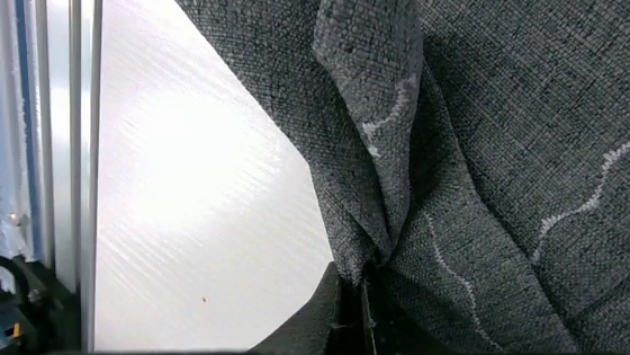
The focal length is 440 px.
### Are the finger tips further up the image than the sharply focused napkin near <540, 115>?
no

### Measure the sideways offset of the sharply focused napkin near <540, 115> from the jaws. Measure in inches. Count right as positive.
+1.8

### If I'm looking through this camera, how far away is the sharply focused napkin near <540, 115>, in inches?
4.0

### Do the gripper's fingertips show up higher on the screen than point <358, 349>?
yes

